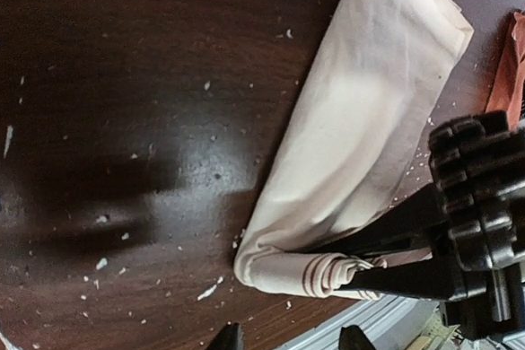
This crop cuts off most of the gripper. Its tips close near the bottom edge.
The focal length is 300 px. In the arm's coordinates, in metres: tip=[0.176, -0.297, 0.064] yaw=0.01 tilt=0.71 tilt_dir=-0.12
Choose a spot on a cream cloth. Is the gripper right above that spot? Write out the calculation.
Cream cloth: at (398, 35)
Where the gripper would land: (212, 252)
Error right in the image ≈ 0.117 m
Error up in the image ≈ 0.090 m
Image right, in the arm's axes = (cos(yaw), sin(yaw)) = (cos(0.01), sin(0.01)) = (1.000, 0.010)
Image up, in the arm's axes = (-sin(yaw), cos(yaw)) = (-0.010, 1.000)
Move = error right × image right + error up × image up = 0.117 × (1.000, 0.010) + 0.090 × (-0.010, 1.000) = (0.116, 0.091) m
New position = tip + move = (0.176, -0.297) + (0.116, 0.091) = (0.292, -0.206) m
Length of the move = √(0.116² + 0.091²) = 0.147 m
Lined up (within 0.02 m)? 0.147 ≥ 0.02, so no
